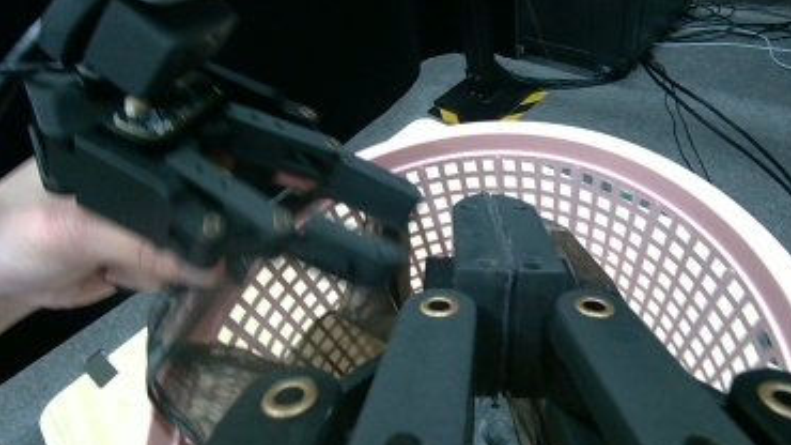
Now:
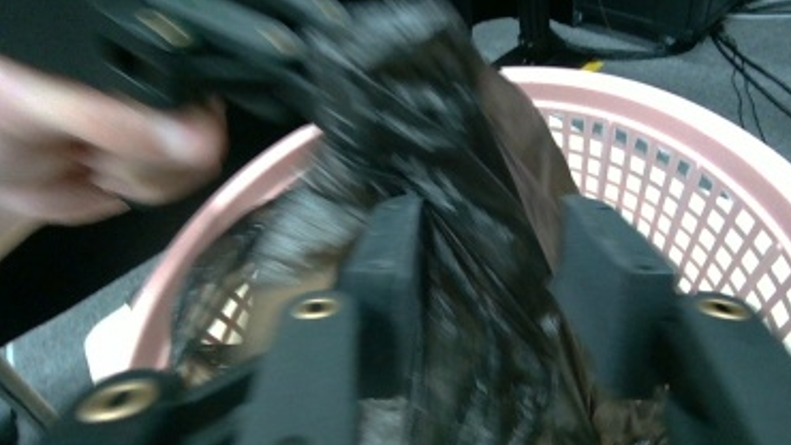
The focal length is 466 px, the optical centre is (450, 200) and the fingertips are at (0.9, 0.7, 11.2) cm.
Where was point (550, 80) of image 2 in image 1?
[522, 131]
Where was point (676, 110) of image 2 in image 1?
[635, 155]
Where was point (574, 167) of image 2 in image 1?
[546, 207]
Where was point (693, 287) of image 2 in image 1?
[660, 309]
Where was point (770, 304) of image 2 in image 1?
[730, 321]
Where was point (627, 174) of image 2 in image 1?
[595, 211]
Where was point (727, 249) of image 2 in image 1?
[689, 274]
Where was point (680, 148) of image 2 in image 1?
[641, 189]
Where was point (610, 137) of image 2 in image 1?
[578, 180]
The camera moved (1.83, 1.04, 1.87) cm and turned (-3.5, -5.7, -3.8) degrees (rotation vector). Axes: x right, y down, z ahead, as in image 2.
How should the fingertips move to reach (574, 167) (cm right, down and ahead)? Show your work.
In image 1: (546, 207)
Lens distortion: small
Without the rotation = (546, 207) rotated by (3.5, 5.7, 3.8) degrees = (596, 186)
Parallax in x = 596 − 574 = 22 px
Pixels from centre = 596 − 450 = 146 px
Depth = (focal length × move right − pixels from centre × move ahead) / parallax = (466 × 1.83 − 146 × 1.87) / 22 = (852.78 − 273.02) / 22 = 579.76 / 22 = 26.4 cm
Right of the camera = (x − centre x) × depth / focal length = (574 − 450) × 26.4 / 466 = 7.0 cm
Down from the camera = (y − centre y) × depth / focal length = (167 − 200) × 26.4 / 466 = -1.9 cm
Offset = (right, down, depth) − fingertips = (7.0, -1.9, 26.4) − (0.9, 0.7, 11.2) = (6.1, -2.6, 15.2) cm
If I closed now, would that point be between the fingertips? no
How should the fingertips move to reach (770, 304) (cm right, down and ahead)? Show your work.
In image 1: (730, 321)
Lens distortion: small
Without the rotation = (730, 321) rotated by (3.5, 5.7, 3.8) degrees = (784, 319)
Parallax in y = 319 − 304 = 15 px
Pixels from centre = 319 − 200 = 119 px
Depth = (focal length × move down − pixels from centre × move ahead) / parallax = (466 × 1.04 − 119 × 1.87) / 15 = (484.64 − 222.53) / 15 = 262.11 / 15 = 17.5 cm
Right of the camera ≈ 12.2 cm
Down from the camera ≈ 4.0 cm
Offset = (right, down, depth) − fingertips = (12.2, 4.0, 17.5) − (0.9, 0.7, 11.2) = (11.3, 3.3, 6.3) cm
If I closed now, would that point be between the fingertips? no
